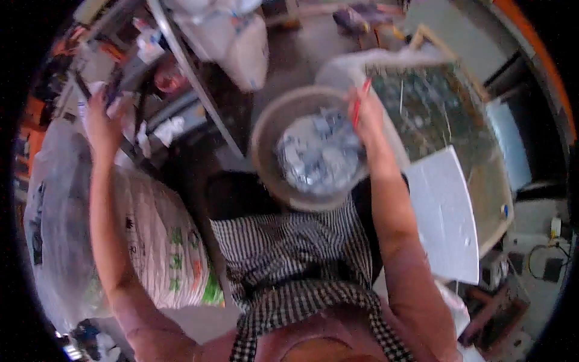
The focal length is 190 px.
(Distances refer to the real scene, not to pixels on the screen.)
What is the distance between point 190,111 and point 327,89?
2.229ft

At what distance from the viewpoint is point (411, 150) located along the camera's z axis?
647mm

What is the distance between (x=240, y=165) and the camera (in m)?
0.90

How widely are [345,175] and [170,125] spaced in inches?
33.36

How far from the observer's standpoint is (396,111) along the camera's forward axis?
2.232ft

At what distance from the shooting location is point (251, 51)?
72.0 centimetres

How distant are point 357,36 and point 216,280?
1778 mm

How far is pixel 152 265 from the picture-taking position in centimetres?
48.7

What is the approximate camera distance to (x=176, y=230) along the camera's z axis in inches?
24.95

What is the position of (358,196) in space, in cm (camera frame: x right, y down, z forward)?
(16.4, 2.5, 48.9)

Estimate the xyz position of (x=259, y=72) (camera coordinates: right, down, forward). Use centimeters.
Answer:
(-20.8, -61.4, 84.0)

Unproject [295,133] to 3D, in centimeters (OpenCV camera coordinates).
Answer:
(-1.6, -27.1, 91.1)

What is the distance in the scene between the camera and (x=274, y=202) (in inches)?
31.81

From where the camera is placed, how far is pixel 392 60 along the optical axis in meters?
0.68

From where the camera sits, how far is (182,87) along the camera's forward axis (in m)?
0.68

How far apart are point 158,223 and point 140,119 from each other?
580mm
